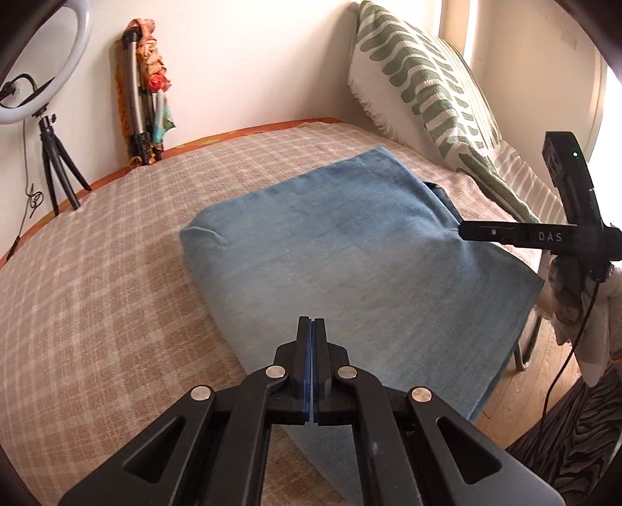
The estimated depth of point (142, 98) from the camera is 280 mm.
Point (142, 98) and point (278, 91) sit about 340 mm from each other.
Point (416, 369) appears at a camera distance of 131 mm.
